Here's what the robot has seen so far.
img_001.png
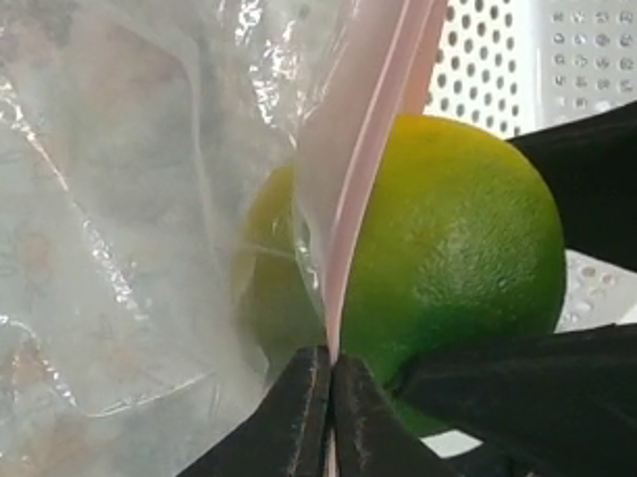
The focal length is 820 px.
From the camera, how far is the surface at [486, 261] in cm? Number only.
16.0
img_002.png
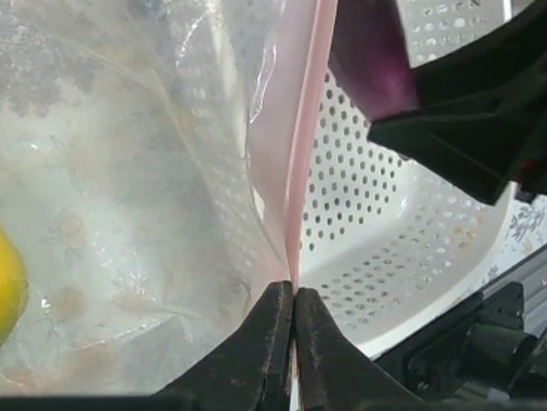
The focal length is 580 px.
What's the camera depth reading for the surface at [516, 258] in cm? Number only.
62.9
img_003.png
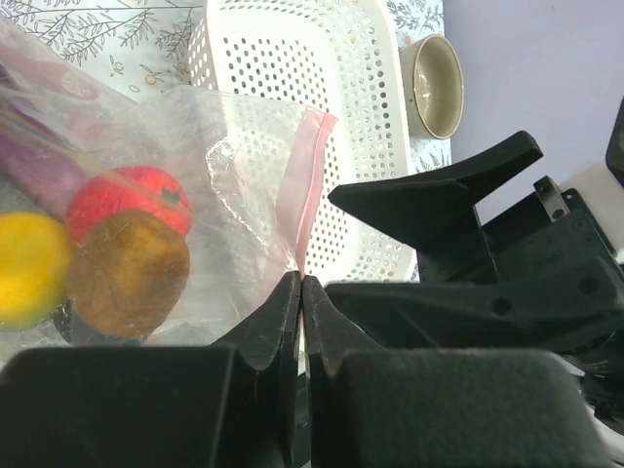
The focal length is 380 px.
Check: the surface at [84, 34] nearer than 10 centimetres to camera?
no
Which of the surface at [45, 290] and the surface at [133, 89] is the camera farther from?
surface at [133, 89]
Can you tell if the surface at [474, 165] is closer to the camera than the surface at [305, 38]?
yes
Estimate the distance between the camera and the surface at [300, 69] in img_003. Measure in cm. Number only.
43.6
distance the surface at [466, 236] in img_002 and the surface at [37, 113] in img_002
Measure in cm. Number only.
31.0
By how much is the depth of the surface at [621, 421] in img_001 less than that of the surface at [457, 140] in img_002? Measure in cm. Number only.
15.2
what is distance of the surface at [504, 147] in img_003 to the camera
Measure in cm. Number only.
22.1
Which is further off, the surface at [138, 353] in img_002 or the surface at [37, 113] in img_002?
surface at [138, 353] in img_002
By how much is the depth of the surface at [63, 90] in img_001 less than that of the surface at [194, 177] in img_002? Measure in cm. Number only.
7.3
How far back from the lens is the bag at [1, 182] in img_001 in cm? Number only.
28.4
